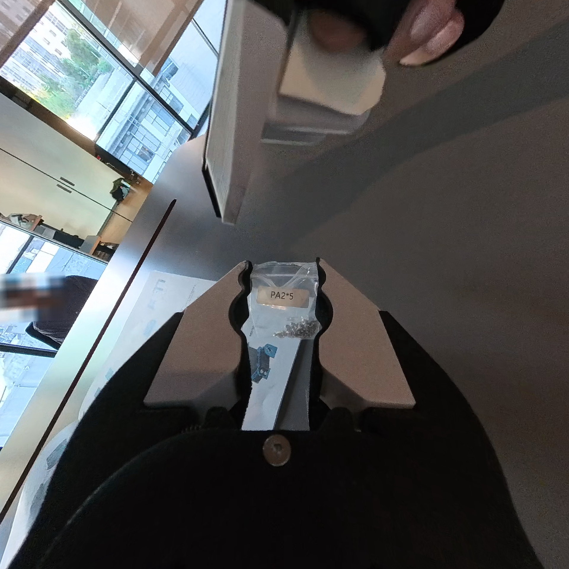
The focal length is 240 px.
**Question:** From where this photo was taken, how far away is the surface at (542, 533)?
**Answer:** I'd estimate 7.8 centimeters.

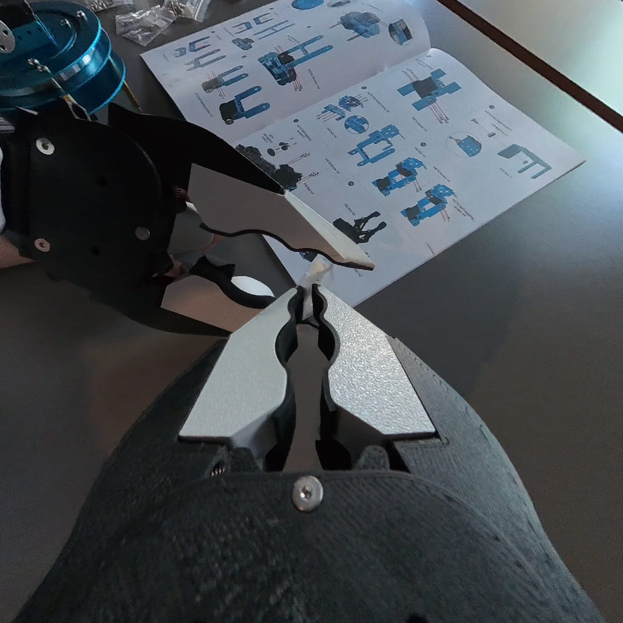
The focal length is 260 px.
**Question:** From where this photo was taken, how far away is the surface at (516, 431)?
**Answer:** I'd estimate 16.7 centimeters.

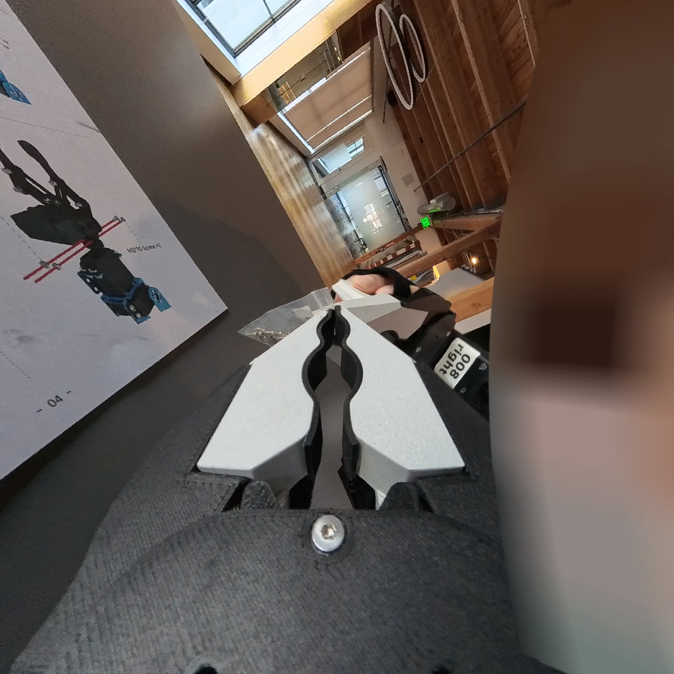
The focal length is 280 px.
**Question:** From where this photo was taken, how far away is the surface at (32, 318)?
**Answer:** I'd estimate 8.7 centimeters.

